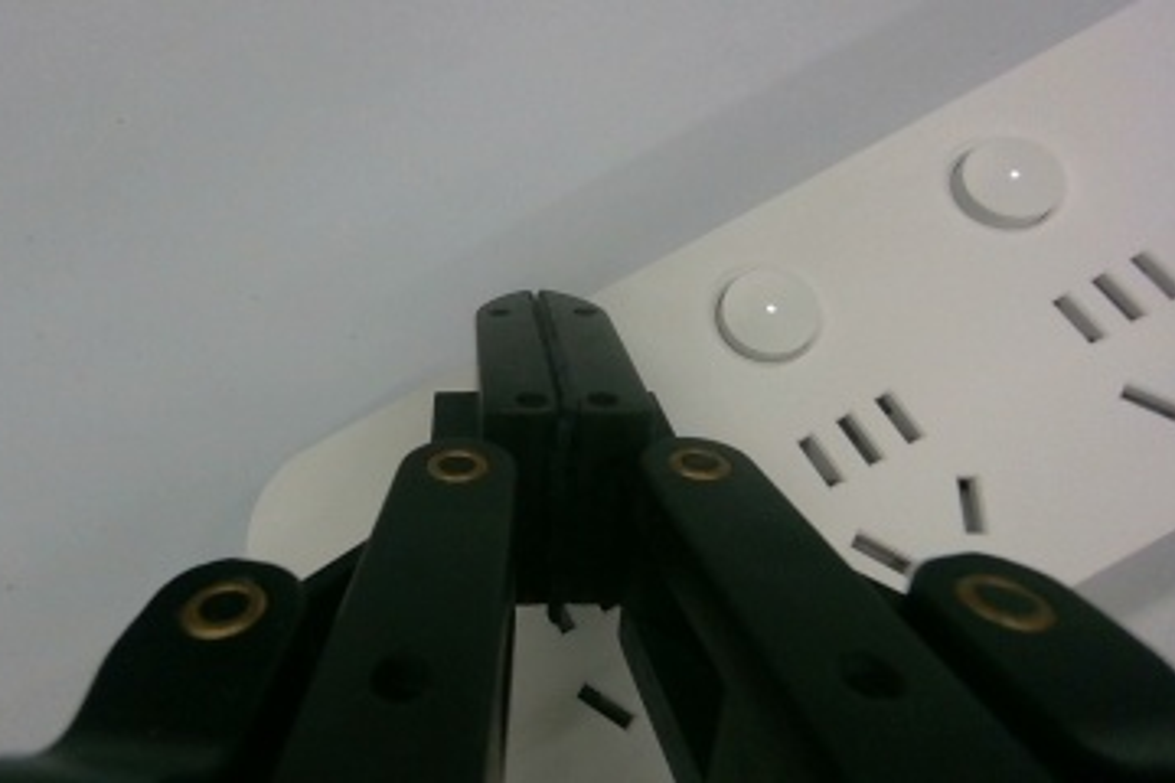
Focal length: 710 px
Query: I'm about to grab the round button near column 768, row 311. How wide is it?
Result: 1.5 cm.
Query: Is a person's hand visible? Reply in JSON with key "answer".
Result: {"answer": "no"}
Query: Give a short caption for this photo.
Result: Robot gripper above a power strip
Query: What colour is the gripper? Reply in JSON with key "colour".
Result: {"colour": "black"}
